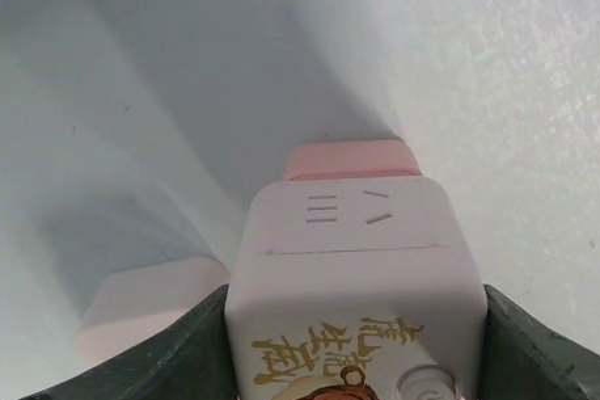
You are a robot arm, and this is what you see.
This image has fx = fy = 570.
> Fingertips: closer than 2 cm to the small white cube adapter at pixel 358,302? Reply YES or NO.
NO
